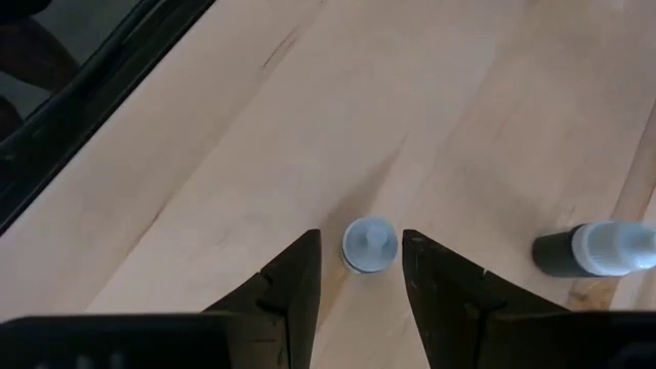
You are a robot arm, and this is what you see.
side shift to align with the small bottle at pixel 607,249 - 76 mm to the right.
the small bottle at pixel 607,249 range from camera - 104 mm.
